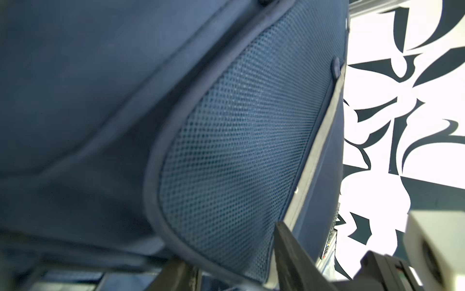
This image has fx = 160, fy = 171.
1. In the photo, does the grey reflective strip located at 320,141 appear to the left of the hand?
no
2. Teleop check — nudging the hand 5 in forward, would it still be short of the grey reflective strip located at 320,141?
no
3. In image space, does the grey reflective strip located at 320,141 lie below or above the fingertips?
above
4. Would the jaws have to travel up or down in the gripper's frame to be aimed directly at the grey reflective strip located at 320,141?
up
